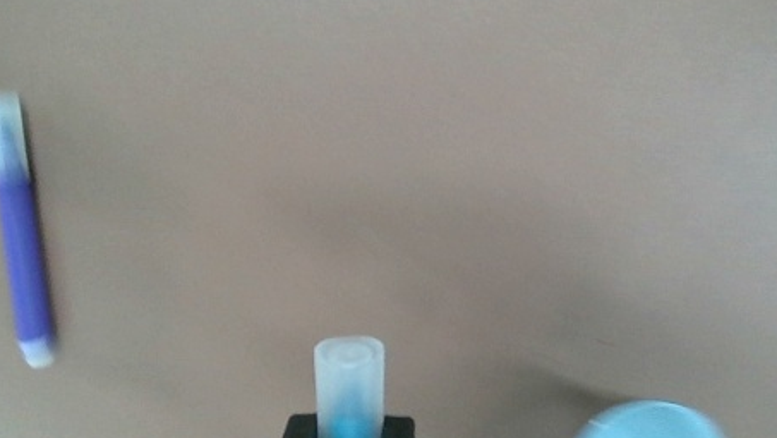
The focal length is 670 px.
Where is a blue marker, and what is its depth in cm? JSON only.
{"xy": [0, 103], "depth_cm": 31.2}
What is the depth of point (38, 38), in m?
0.310
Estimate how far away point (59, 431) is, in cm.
36.5
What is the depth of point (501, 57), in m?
0.308
